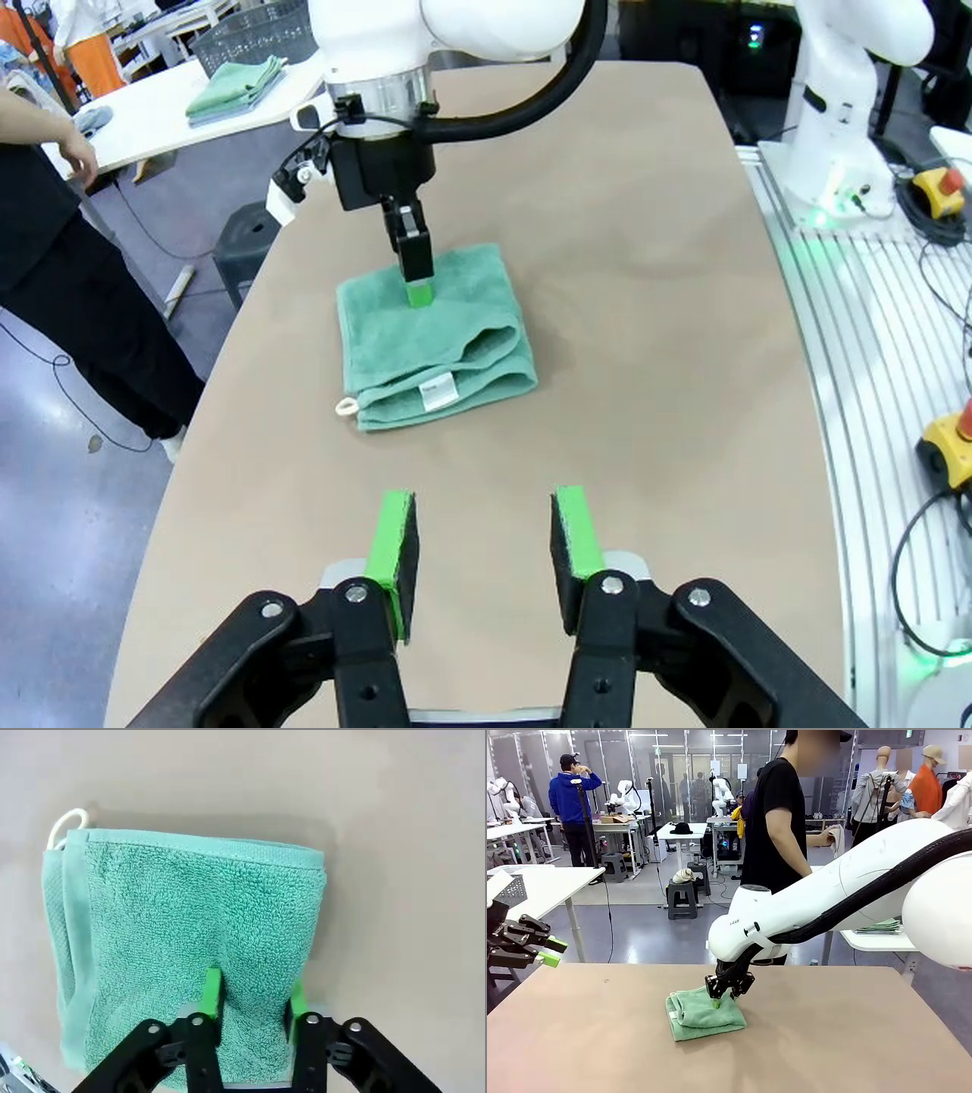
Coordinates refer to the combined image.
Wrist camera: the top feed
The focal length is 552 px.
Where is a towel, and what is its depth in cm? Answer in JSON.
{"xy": [442, 325], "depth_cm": 49.4}
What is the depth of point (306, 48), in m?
1.056
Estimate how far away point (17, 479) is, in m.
1.639
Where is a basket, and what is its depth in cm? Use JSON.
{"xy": [271, 23], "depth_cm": 98.0}
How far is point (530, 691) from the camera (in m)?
0.337
